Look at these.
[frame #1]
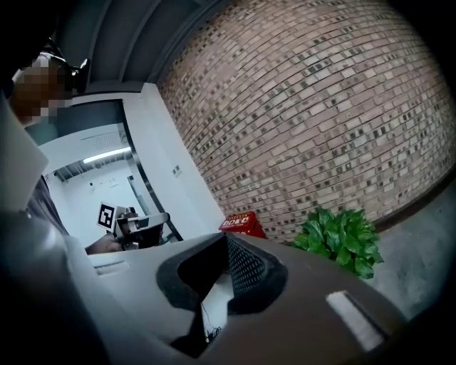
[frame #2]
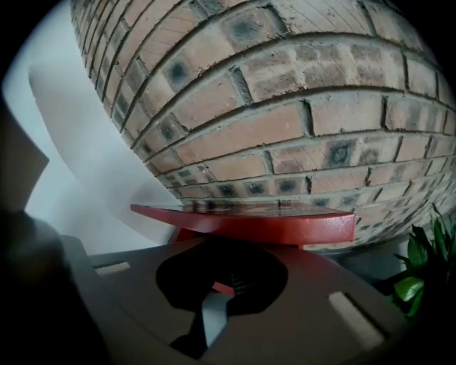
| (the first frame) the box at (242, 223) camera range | 36 in |
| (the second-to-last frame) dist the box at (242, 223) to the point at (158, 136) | 53 in |
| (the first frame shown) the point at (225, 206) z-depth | 47 in |
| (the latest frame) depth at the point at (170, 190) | 15 in |
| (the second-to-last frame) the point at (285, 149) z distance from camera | 27 in |
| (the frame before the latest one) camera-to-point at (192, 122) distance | 41 in |
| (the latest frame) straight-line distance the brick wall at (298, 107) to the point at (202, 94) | 5 in |
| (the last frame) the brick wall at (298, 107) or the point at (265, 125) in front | The brick wall at (298, 107) |
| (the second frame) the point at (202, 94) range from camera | 5 in |
